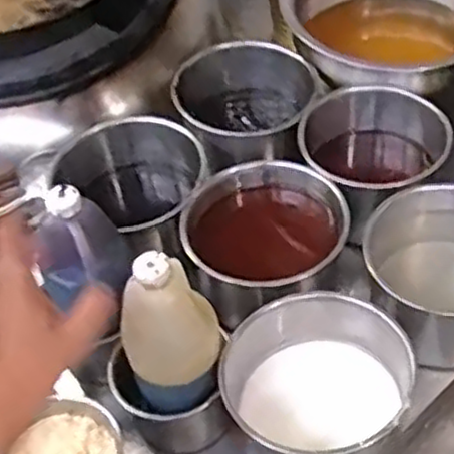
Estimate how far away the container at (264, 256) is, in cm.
84.0
